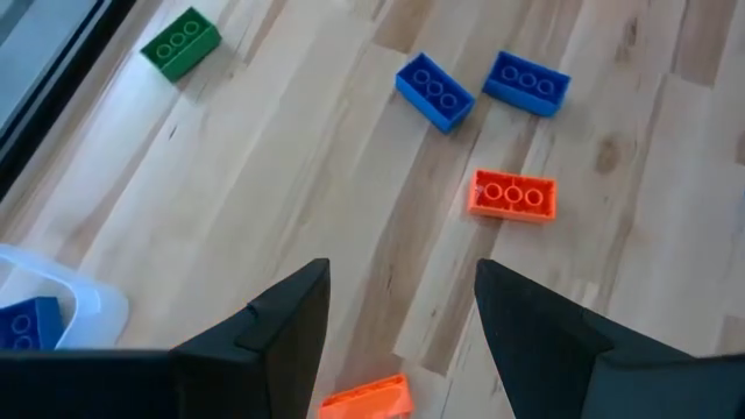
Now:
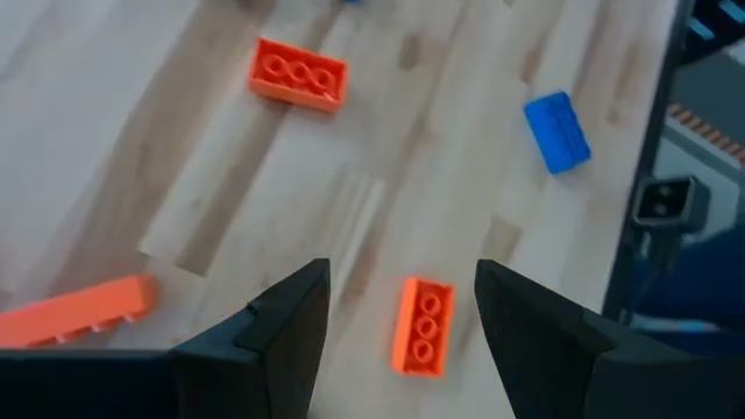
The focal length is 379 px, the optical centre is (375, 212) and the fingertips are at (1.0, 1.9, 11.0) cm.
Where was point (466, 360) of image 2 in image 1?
out of view
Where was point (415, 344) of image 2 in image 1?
out of view
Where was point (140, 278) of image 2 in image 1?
[401, 378]
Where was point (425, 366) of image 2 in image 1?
out of view
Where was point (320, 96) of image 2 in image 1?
[534, 213]
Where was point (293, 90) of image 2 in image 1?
[510, 211]
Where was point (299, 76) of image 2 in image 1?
[514, 198]
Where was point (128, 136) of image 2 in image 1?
[379, 259]
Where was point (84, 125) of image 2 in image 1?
[349, 252]
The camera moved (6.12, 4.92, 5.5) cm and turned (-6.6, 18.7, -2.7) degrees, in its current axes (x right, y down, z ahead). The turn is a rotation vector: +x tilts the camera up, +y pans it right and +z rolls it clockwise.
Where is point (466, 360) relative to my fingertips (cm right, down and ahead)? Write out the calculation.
Same point in image 1: out of view, so can't triangulate
Depth by eye ≈ 28.8 cm
Right of the camera = (x − centre x) × depth / focal length = (466 − 375) × 28.8 / 379 = 6.9 cm
Down from the camera = (y − centre y) × depth / focal length = (360 − 212) × 28.8 / 379 = 11.2 cm
From the fingertips = (right, down, depth) − fingertips = (6.9, 11.2, 28.8) − (1.0, 1.9, 11.0) = (5.9, 9.3, 17.8) cm
Would the fingertips close on that exact spot? no
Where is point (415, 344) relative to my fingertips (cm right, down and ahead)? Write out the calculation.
Same point in image 1: out of view, so can't triangulate
Depth by eye ≈ 26.3 cm
Right of the camera = (x − centre x) × depth / focal length = (415 − 375) × 26.3 / 379 = 2.8 cm
Down from the camera = (y − centre y) × depth / focal length = (344 − 212) × 26.3 / 379 = 9.2 cm
From the fingertips = (right, down, depth) − fingertips = (2.8, 9.2, 26.3) − (1.0, 1.9, 11.0) = (1.8, 7.3, 15.3) cm
Would the fingertips close on that exact spot? no
